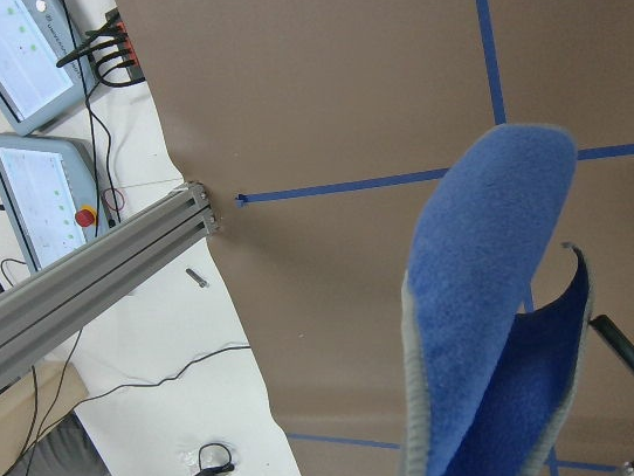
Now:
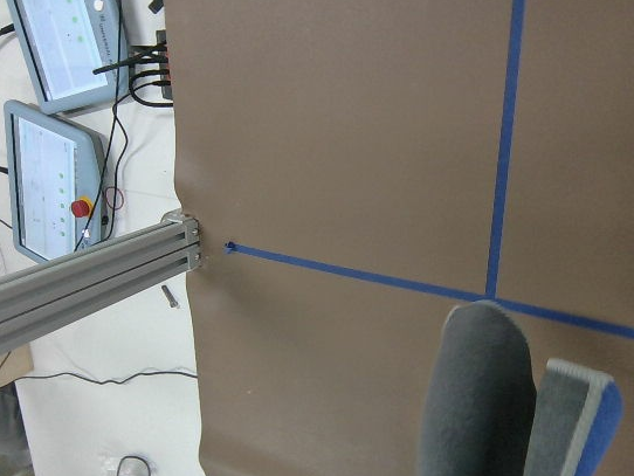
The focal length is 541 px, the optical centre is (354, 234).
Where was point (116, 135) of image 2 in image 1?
[97, 133]
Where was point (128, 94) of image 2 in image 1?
[96, 84]
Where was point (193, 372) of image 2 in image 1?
[242, 342]
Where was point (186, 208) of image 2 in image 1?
[188, 176]
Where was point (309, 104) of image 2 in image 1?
[277, 26]
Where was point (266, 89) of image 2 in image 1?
[230, 26]
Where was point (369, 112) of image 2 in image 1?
[338, 13]
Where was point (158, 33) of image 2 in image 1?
[107, 14]
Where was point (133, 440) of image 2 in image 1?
[205, 428]
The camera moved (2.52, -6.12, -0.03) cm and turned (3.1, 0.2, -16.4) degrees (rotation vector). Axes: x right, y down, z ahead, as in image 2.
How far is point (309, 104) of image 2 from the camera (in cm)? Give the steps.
In image 1: (277, 26)
Lens distortion: small
With the camera's turn undone = (277, 26) rotated by (-3.1, -0.2, 16.4) degrees = (333, 45)
Shift in y = 45 − 104 = -59 px
Pixels from centre = 45 − 234 = -189 px
Depth = (focal length × move down − pixels from centre × move ahead) / shift = (541 × (-6.12) − (-189) × (-0.03)) / (-59) = (-3310.92 − 5.67) / (-59) = -3316.59 / (-59) = 56.2 cm
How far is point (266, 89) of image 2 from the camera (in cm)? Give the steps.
In image 1: (230, 26)
Lens distortion: small
With the camera's turn undone = (230, 26) rotated by (-3.1, -0.2, 16.4) degrees = (289, 32)
Shift in y = 32 − 89 = -57 px
Pixels from centre = 32 − 234 = -202 px
Depth = (focal length × move down − pixels from centre × move ahead) / shift = (541 × (-6.12) − (-202) × (-0.03)) / (-57) = (-3310.92 − 6.06) / (-57) = -3316.98 / (-57) = 58.2 cm
